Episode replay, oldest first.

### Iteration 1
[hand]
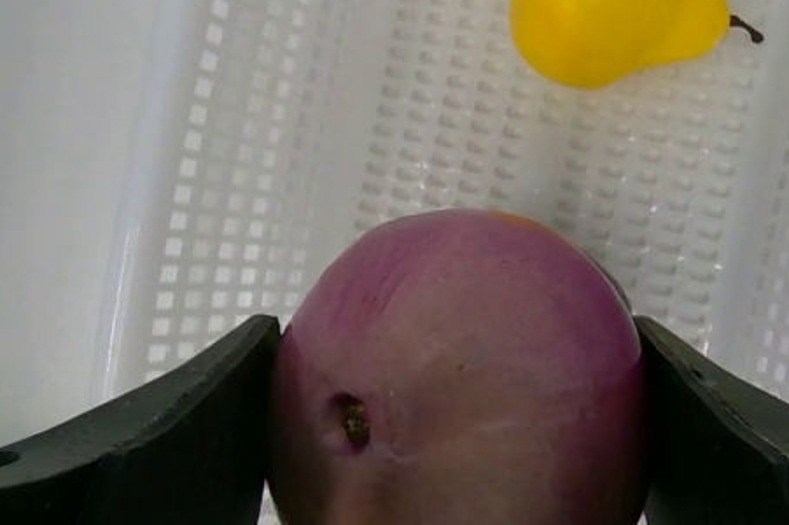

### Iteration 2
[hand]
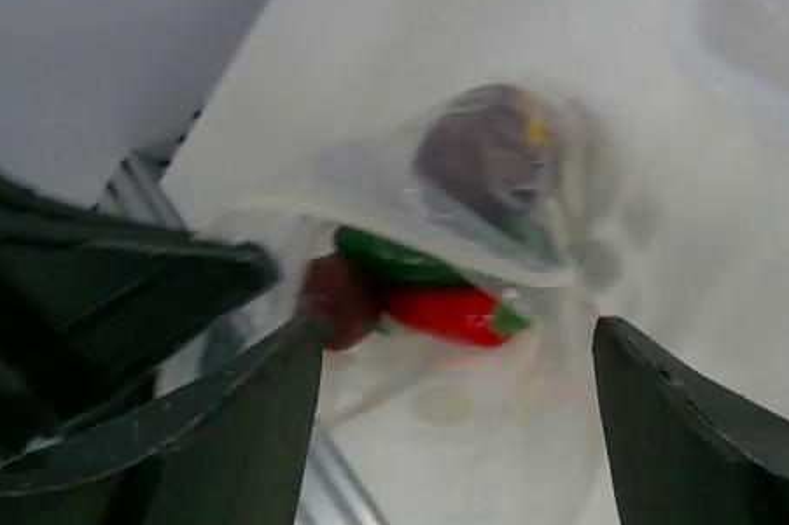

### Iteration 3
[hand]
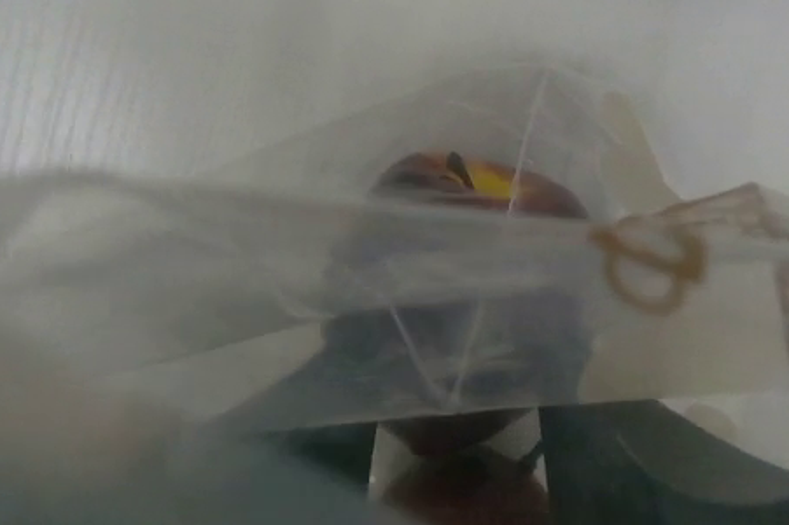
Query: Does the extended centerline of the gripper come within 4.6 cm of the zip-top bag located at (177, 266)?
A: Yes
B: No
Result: B
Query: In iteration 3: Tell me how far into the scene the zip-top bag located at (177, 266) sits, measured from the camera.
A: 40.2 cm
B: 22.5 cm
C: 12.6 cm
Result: B
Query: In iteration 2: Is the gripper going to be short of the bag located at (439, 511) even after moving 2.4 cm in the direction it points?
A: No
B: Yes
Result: B
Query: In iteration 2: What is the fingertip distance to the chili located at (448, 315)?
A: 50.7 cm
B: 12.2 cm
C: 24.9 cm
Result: C
